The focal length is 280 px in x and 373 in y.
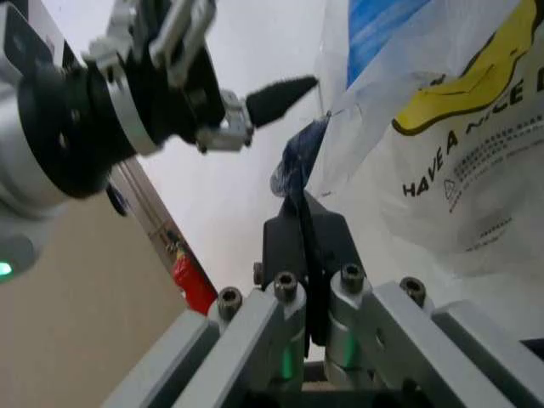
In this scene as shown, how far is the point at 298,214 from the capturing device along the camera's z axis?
0.399 feet

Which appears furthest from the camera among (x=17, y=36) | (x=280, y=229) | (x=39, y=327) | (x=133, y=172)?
(x=133, y=172)

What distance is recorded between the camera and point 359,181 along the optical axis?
1.526 feet

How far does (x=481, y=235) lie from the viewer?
14.28 inches

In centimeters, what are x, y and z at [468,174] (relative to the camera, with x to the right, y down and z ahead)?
(25.0, -3.0, 34.2)

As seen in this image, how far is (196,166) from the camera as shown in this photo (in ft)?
2.25

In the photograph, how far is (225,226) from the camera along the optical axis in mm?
713

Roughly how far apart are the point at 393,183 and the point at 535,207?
0.17 meters

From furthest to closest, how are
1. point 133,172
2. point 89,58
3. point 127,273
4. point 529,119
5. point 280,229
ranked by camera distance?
point 133,172, point 127,273, point 529,119, point 89,58, point 280,229

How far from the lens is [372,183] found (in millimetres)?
453

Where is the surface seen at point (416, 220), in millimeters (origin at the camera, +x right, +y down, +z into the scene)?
(228, 16, 423)

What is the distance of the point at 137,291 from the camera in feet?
6.29

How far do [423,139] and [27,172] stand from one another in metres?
0.40

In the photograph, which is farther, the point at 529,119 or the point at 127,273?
the point at 127,273

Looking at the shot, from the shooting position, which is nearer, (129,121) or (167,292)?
(129,121)

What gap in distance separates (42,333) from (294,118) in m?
1.71

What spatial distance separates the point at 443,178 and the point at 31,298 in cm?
190.6

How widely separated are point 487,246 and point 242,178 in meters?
0.44

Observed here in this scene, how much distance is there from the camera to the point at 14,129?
16.0cm

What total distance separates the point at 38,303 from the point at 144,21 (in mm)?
1837

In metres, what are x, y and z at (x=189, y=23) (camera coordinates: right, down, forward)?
(-0.042, -0.072, 0.144)

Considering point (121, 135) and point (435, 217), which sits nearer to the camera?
point (121, 135)

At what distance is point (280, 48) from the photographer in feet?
1.49
